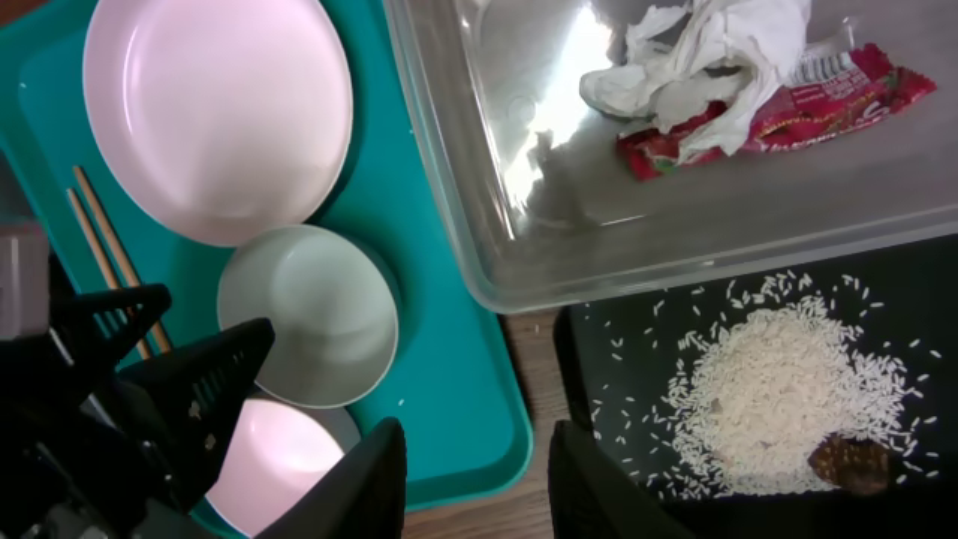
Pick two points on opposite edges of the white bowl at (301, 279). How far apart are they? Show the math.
Real span ≈ 12.3 cm
Edges: (260, 236), (362, 395)
Span in the image = √((362 - 260)² + (395 - 236)²) = 189 px
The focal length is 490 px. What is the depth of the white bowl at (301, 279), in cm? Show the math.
Distance = focal length · real span / span in the image = 490 · 12.3 / 189 = 31.9 cm
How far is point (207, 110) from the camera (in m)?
0.321
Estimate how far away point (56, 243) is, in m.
0.357
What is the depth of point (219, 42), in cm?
30.9
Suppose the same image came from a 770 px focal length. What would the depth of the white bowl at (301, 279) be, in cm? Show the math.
Distance = focal length · real span / span in the image = 770 · 12.3 / 189 = 50.1 cm
